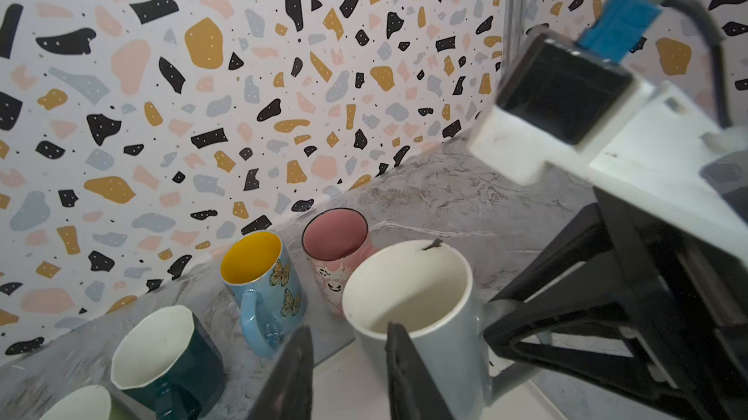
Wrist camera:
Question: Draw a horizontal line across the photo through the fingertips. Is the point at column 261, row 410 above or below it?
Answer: The point at column 261, row 410 appears below the fingertips in the photo.

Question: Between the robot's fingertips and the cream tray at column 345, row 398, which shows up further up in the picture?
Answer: In the picture, the robot's fingertips appear further up.

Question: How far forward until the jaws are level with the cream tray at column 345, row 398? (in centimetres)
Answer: Still 13.9 cm.

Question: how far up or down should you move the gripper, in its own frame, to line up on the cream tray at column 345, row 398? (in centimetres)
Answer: You'd move 28.2 cm down.

